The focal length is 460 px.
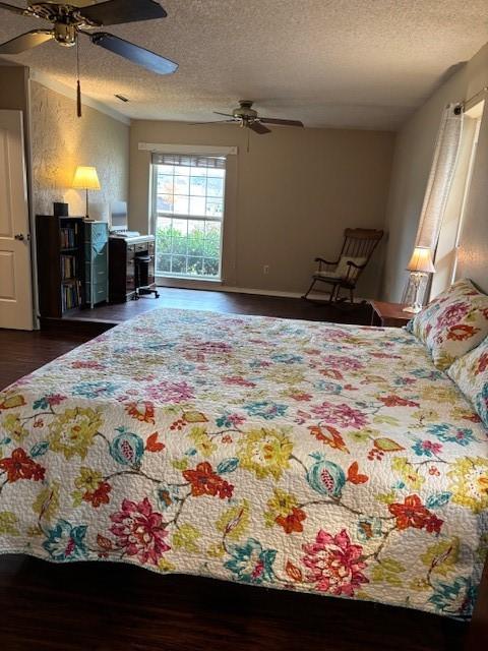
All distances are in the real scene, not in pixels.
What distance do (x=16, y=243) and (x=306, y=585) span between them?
4.02m

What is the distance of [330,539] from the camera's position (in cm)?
130

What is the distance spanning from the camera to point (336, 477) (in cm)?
128

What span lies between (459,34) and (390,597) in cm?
295

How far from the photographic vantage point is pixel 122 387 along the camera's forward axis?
159 cm

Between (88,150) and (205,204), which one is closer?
(88,150)

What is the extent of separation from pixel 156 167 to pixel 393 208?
11.0 feet

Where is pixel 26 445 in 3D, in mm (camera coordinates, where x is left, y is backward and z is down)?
(663, -1420, 365)

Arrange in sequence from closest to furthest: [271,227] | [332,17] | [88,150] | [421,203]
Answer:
1. [332,17]
2. [421,203]
3. [88,150]
4. [271,227]

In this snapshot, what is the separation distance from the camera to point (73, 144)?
496 cm

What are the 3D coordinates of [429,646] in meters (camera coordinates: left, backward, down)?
(-0.55, -1.38, 0.95)

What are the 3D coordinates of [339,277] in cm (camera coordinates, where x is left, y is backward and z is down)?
(-120, -586, -61)

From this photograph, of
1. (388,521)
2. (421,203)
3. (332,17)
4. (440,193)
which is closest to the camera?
(388,521)

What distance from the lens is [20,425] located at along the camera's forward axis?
1.43 meters

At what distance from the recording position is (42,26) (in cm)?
308

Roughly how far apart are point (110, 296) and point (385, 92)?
142 inches

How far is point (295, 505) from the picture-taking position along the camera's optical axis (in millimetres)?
1301

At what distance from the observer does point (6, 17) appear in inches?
114

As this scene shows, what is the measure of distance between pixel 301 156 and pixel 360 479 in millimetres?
5723

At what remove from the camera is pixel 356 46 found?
119 inches

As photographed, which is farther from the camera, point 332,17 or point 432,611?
point 332,17

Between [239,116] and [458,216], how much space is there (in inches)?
92.8

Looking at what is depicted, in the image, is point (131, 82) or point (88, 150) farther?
point (88, 150)
